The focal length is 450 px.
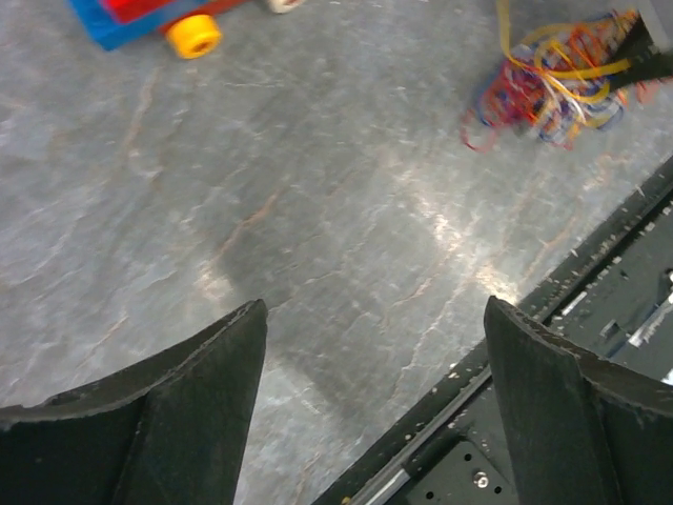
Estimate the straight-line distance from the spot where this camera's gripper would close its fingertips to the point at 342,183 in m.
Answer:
0.179

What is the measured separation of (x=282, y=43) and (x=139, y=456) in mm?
283

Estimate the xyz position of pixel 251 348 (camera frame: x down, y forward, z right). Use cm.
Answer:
(2.8, 13.4, -2.4)

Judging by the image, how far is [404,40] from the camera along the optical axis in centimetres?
31.2

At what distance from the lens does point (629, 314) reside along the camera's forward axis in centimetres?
35.5

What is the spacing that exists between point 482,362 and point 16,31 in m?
0.373

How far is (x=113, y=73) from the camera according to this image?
289 millimetres

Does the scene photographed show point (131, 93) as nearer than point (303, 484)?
Yes

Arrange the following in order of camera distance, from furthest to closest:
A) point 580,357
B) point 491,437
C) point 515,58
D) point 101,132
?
point 491,437
point 515,58
point 101,132
point 580,357

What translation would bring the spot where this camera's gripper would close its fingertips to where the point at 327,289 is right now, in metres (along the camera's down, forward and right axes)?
(0.006, 0.171, -0.018)

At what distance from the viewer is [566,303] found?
350 millimetres

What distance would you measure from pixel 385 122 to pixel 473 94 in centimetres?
7.1

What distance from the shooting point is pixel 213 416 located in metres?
0.105

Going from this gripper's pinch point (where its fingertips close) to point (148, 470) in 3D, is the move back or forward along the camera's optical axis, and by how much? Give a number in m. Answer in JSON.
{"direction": "back", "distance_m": 0.072}

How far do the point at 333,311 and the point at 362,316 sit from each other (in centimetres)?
2.1

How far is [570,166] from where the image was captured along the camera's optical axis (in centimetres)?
33.9

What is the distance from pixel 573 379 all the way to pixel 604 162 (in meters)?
0.327

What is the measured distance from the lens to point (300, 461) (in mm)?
328

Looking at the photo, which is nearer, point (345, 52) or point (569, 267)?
point (345, 52)

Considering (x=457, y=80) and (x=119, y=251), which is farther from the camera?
(x=457, y=80)

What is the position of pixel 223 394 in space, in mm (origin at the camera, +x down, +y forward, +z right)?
(34, 111, -26)

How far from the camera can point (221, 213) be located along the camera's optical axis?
12.01 inches

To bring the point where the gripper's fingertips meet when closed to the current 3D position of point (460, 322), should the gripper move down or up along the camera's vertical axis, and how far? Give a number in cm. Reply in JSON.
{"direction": "down", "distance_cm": 3.3}

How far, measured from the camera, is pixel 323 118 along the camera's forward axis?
0.309m

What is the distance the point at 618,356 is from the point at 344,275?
242 mm

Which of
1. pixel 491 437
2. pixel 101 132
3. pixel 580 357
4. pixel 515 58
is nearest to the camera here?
pixel 580 357

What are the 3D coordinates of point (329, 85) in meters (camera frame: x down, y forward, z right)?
(-0.113, 0.308, -0.004)
